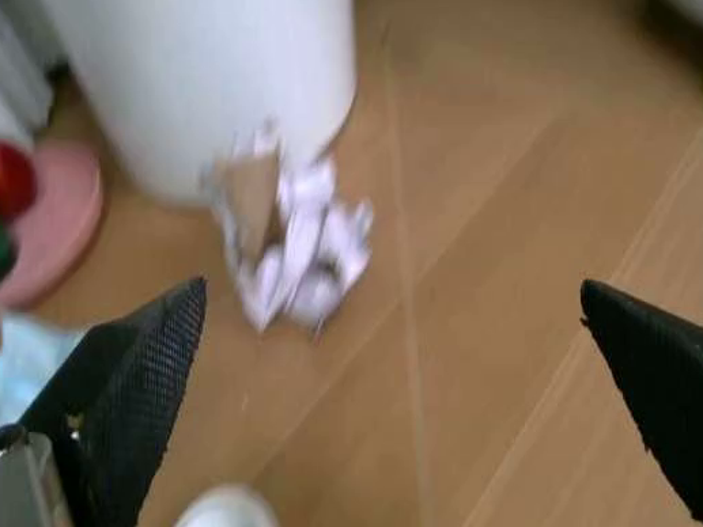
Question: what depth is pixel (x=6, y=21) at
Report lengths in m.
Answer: 0.595 meters

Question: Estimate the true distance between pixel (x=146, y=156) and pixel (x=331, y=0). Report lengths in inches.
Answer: 9.2 inches

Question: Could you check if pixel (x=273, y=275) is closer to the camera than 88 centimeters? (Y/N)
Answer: Y

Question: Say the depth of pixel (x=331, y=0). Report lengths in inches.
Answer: 18.5 inches

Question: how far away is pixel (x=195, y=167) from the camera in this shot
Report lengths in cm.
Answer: 47.0 centimeters

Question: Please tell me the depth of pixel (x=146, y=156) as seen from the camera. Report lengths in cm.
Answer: 47.5 centimeters

